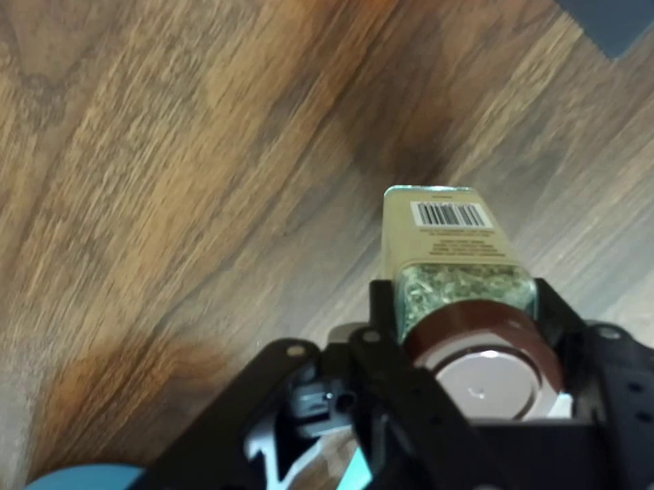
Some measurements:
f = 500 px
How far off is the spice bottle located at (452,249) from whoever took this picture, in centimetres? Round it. Maybe 16 centimetres.
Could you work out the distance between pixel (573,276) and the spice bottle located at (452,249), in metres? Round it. I'd say 0.14 metres.
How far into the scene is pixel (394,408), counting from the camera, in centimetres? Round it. Depth: 9 centimetres.
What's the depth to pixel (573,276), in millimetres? Depth: 260 millimetres.
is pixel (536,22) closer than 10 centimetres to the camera no
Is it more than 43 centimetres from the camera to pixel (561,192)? no
